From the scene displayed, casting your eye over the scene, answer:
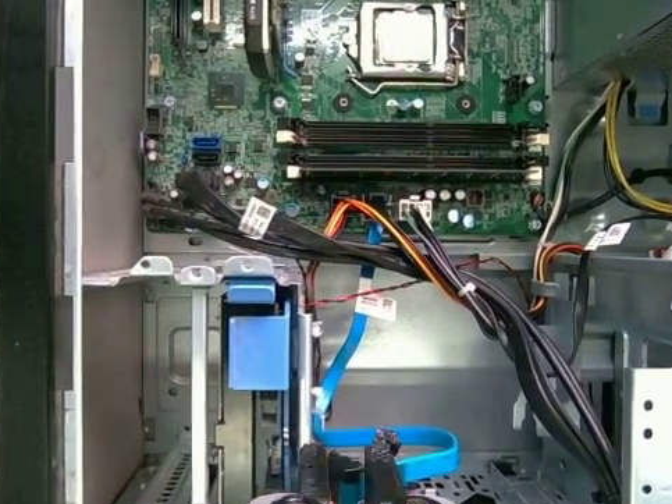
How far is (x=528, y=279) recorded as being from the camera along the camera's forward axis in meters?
0.350

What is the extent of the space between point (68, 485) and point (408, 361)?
0.733ft

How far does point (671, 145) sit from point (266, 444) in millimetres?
318

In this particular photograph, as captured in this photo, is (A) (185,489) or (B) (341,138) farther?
(B) (341,138)

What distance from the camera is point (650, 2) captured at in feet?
0.833

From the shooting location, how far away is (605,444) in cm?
23.5

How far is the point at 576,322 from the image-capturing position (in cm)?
27.7

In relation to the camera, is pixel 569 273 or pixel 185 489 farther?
pixel 569 273

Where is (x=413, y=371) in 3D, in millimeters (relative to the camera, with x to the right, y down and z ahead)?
(50, 77, 357)

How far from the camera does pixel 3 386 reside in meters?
0.172

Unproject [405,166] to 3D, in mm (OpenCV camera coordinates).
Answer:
(41, -50, 326)

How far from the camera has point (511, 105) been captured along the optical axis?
34.1 centimetres

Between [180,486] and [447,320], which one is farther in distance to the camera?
[447,320]

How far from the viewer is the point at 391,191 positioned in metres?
0.330

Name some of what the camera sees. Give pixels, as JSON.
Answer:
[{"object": "blue flat cable", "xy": [404, 440]}]

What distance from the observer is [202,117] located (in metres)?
0.329

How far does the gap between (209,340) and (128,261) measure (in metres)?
0.127

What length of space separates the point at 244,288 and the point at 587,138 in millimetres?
260
